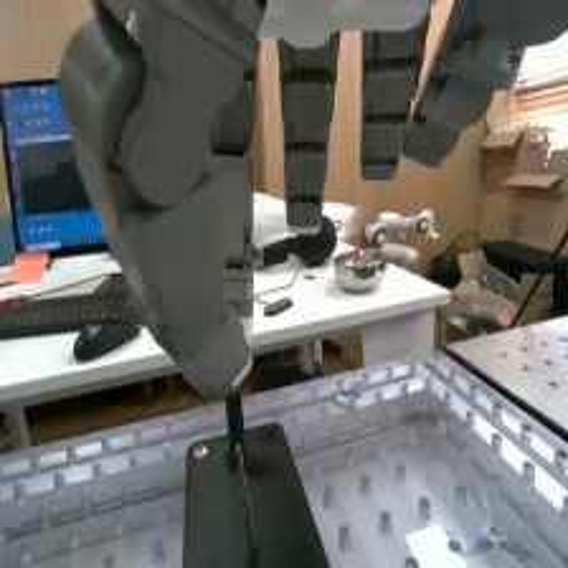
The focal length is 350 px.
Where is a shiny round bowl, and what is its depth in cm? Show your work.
Pixel: (356, 270)
Edges: (335, 275), (383, 267)
Size in the image = sqrt((383 - 335)**2 + (275 - 267)**2) = 49 px
Physical size ~ 9.9 cm
Distance = focal length * physical size / size in the image = 350 * 9.9 / 49 = 70.7 cm
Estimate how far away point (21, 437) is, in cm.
116.3
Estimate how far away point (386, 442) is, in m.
0.248
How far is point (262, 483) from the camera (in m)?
0.213
